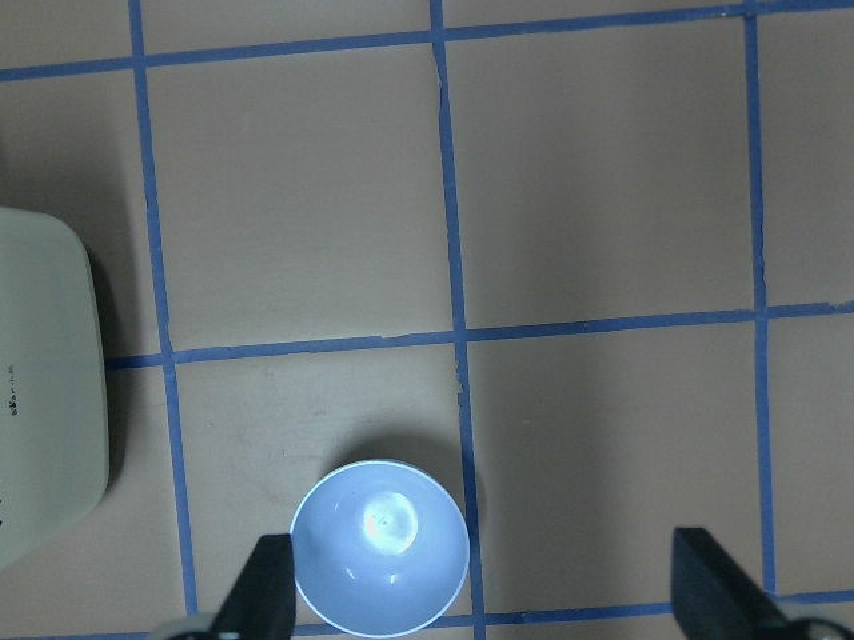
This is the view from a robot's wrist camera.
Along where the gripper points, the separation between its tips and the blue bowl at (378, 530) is 34 cm.
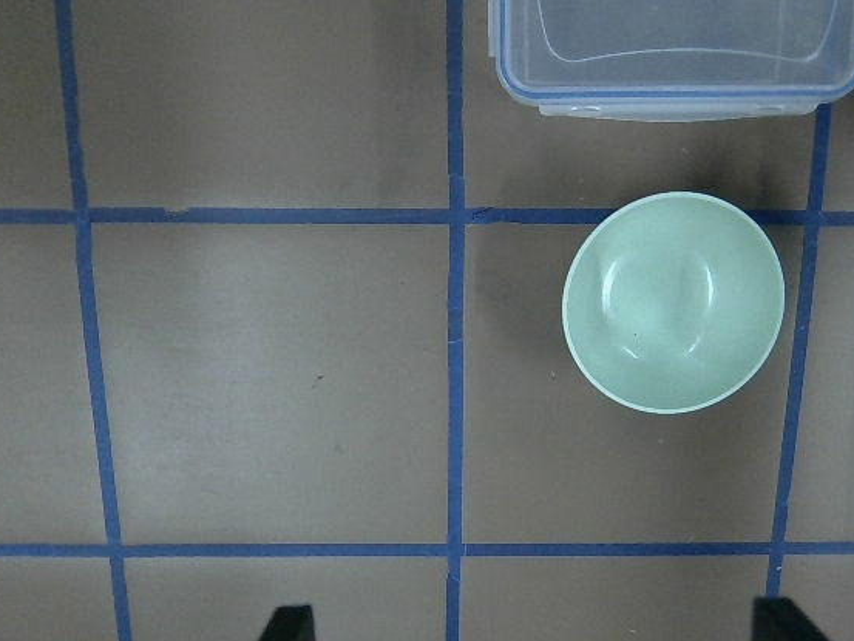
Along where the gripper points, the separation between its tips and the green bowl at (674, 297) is 33 cm.
